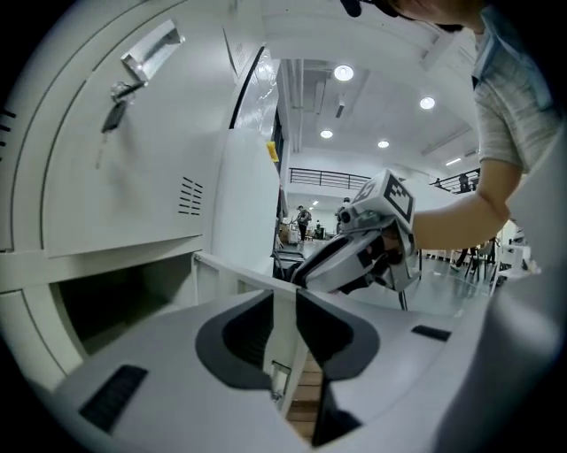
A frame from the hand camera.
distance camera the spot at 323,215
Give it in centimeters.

~579.6 centimeters.

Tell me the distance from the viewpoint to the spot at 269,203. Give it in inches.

~26.2 inches.

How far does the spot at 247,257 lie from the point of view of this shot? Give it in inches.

~19.0 inches.

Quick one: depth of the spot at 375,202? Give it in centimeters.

~14.5 centimeters.

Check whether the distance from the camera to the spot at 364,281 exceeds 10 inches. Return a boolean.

False

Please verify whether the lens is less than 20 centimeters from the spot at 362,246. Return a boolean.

True

